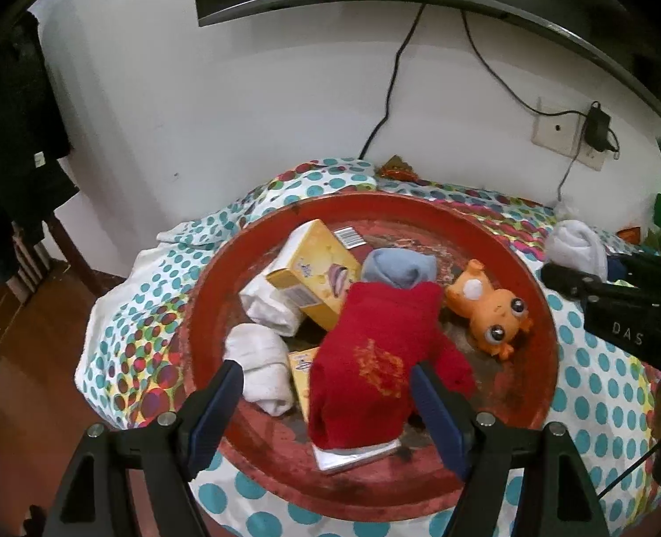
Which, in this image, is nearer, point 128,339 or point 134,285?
point 128,339

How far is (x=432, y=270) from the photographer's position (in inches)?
7.30

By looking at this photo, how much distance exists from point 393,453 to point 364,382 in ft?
0.266

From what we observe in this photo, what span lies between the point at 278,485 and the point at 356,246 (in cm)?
21.4

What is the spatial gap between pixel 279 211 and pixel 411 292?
0.632 feet

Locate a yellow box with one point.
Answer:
(317, 266)

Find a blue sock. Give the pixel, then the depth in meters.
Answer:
(399, 269), 0.186 meters

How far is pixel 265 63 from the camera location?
0.355m

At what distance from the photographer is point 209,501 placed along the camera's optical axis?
12.3cm

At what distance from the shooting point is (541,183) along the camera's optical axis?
0.363 meters

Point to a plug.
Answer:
[595,125]

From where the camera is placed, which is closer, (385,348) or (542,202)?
(385,348)

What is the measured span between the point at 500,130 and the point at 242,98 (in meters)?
0.444

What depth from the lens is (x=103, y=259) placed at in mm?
971

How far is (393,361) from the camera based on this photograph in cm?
12.7

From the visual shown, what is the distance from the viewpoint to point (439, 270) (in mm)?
277

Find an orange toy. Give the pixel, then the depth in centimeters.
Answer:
(492, 311), 18.9 centimeters

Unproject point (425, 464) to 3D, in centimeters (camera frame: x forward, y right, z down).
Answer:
(14.2, 6.7, 13.3)

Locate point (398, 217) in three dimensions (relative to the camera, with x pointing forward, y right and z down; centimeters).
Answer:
(32.7, 8.4, -6.5)

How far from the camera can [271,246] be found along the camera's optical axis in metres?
0.302

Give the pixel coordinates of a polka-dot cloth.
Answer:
[604,381]

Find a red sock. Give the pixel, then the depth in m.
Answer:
(375, 359), 0.126 m
